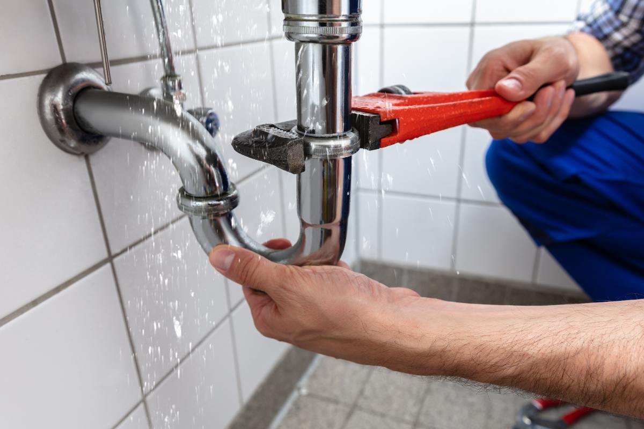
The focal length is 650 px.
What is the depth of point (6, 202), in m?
0.41
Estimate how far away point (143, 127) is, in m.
0.42
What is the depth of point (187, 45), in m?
0.53
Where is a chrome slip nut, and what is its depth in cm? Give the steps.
Pixel: (208, 203)
Endpoints: (177, 205), (239, 201)
Span in the image = √((239 − 177)² + (205 − 201)²) = 62 px
True span ≈ 4.2 cm
Distance = focal length × true span ÷ span in the image = 650 × 4.2 ÷ 62 = 44.0 cm
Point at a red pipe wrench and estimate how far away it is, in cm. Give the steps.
Pixel: (442, 109)
Endpoints: (353, 122), (628, 81)
Span in the image = √((628 − 353)² + (122 − 81)²) = 278 px
True span ≈ 20.5 cm
Distance = focal length × true span ÷ span in the image = 650 × 20.5 ÷ 278 = 47.9 cm
